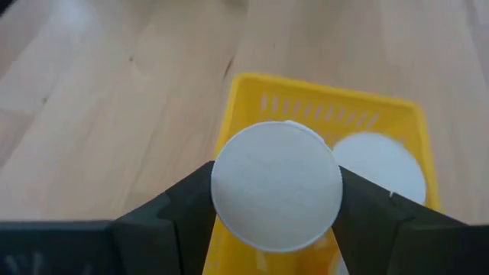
Would the basket @ (340, 111) have to shift to the right or to the left to be centred horizontally in the shot?
a: left
b: right
a
With respect to the camera, is the white cap @ (277, 184) moved farther or closer when it's brought to the basket @ (340, 111)?
a: farther
b: closer
a
When the white cap @ (277, 184) is moved to the basket @ (340, 111), is the motion up or down in the image?
a: up
b: down
a
